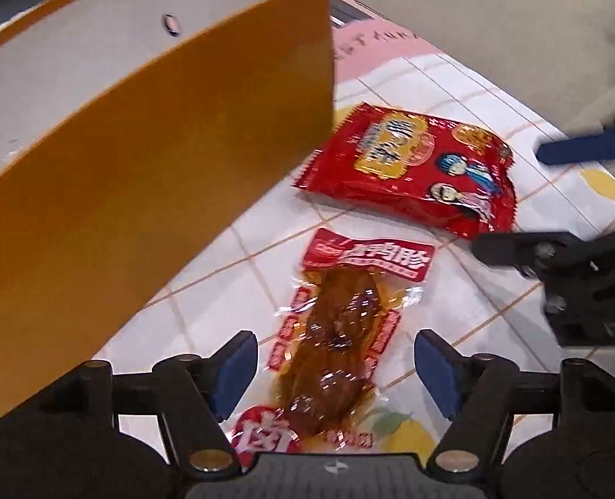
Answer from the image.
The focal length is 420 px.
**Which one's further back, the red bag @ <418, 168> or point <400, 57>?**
point <400, 57>

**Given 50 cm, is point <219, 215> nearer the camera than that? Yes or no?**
Yes.

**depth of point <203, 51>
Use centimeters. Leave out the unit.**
15.8

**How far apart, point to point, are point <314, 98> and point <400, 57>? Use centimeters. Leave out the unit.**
14.0

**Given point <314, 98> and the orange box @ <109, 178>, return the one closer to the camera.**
orange box @ <109, 178>

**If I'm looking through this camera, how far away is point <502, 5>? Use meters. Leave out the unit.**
0.418

